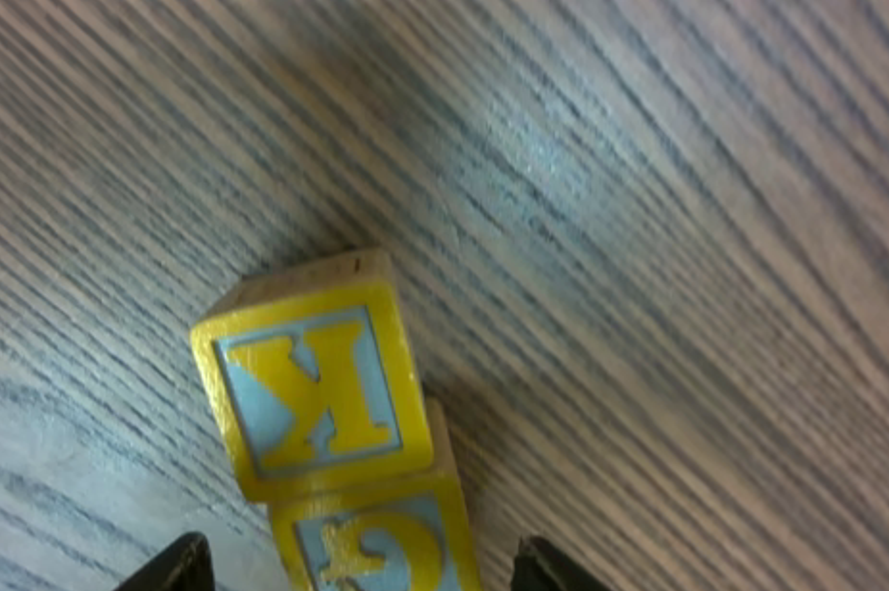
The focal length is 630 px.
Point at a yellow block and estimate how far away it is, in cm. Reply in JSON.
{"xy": [298, 342], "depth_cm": 8.6}
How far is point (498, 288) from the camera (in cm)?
11.4
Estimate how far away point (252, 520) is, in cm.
12.9
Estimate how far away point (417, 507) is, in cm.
9.3
